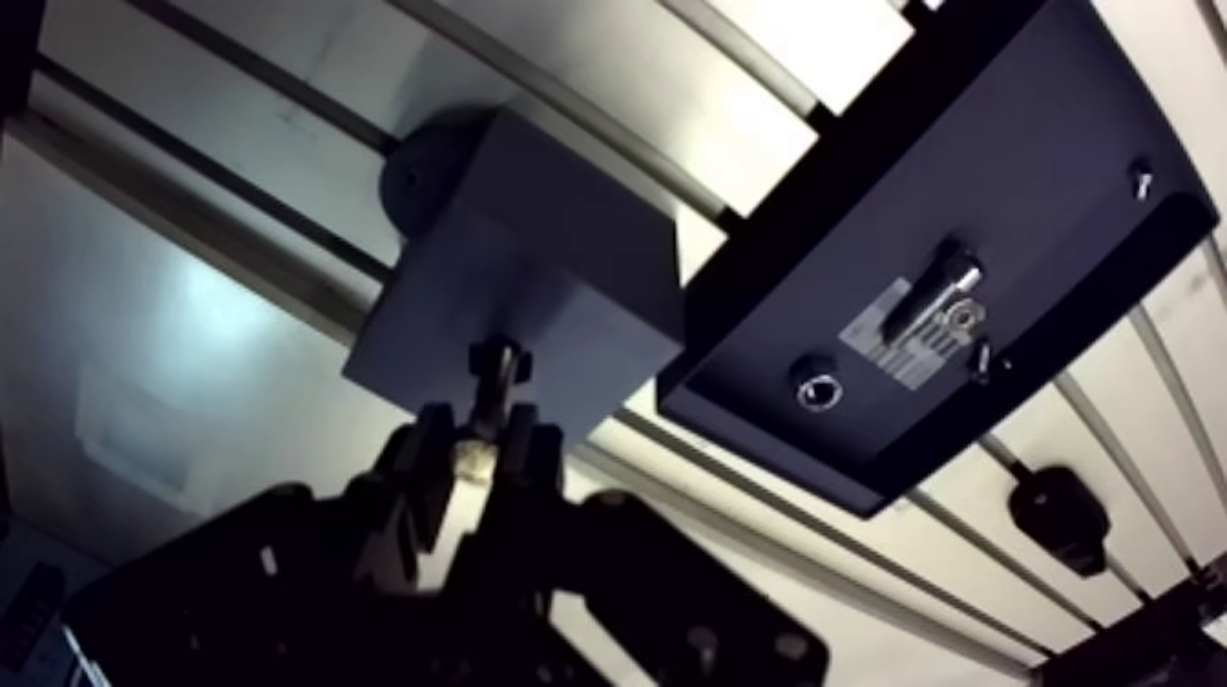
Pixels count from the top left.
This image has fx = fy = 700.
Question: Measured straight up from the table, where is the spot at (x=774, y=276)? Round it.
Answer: It's 1 in up.

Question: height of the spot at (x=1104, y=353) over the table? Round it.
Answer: It's 0 in up.

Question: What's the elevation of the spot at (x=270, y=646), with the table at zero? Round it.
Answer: Its height is 7 in.

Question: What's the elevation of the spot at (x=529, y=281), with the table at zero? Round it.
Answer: Its height is 3 in.

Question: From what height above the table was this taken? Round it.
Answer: It's 9 in up.

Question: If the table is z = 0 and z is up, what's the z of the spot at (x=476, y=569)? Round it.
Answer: It's 6 in up.

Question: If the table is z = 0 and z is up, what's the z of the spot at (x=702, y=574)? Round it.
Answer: Its height is 6 in.

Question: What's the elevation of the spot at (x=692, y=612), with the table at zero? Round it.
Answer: It's 7 in up.

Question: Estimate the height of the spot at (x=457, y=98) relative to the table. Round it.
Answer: Its height is 0 in.

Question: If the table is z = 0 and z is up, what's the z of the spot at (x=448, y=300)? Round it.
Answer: Its height is 3 in.

